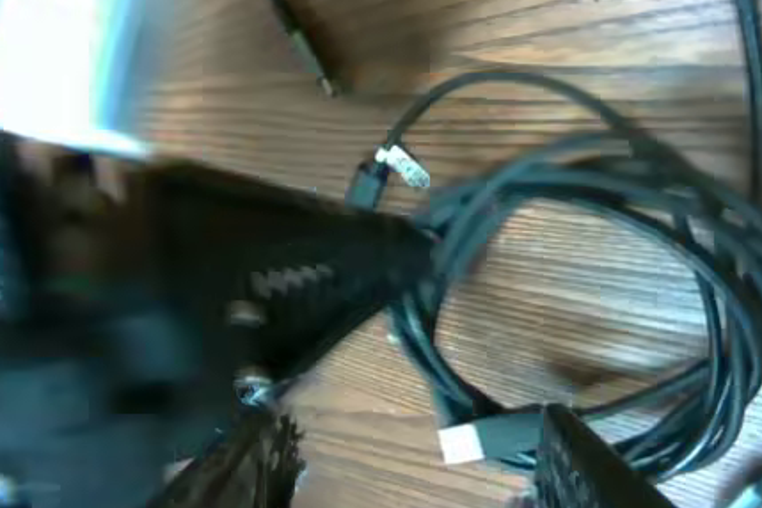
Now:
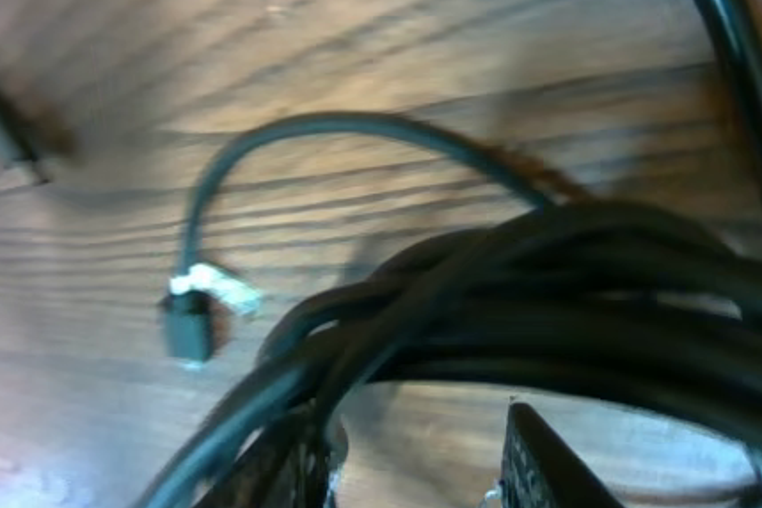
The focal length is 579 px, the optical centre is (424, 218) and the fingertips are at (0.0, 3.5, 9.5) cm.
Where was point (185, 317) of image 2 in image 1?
[373, 178]
